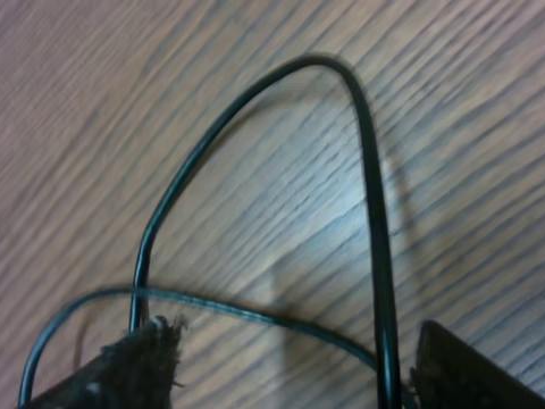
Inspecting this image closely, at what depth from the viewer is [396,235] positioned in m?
0.14

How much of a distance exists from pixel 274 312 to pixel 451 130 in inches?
4.07

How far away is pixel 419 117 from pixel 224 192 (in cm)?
8.9

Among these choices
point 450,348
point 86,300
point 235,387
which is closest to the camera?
point 450,348

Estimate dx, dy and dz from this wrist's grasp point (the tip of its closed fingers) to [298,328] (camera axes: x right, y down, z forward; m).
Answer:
(0.003, 0.017, 0.057)

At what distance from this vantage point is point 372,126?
146mm

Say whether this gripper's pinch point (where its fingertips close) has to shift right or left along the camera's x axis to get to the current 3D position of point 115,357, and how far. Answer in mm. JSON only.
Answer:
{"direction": "left", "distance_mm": 37}

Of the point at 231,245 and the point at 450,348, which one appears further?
the point at 231,245

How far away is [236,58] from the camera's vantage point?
171 millimetres

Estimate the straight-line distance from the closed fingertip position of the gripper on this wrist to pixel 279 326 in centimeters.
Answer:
6.5

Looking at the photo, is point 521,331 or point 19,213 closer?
point 521,331

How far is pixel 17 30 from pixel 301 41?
0.566ft

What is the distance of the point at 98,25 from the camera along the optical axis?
0.20 m

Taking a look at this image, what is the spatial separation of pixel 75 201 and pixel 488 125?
0.20 metres

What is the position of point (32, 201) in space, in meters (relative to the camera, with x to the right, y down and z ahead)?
(-0.130, -0.002, 0.210)

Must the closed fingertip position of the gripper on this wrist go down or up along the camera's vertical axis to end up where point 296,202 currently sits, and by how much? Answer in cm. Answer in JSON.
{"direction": "up", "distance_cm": 3.5}

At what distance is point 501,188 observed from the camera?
0.424ft

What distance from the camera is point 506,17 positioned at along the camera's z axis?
132 mm

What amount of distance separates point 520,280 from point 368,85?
94 millimetres

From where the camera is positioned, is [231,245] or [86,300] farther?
[86,300]

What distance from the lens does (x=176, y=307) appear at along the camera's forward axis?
0.17m

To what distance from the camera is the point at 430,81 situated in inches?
5.52

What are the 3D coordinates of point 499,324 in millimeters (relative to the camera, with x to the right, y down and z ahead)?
(83, 44, 127)

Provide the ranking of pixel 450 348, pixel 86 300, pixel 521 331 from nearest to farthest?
pixel 450 348
pixel 521 331
pixel 86 300

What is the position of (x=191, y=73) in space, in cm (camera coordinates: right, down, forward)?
(-3.8, -6.3, 17.9)

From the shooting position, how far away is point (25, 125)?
21.5cm

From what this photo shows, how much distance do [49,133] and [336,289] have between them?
6.87 inches
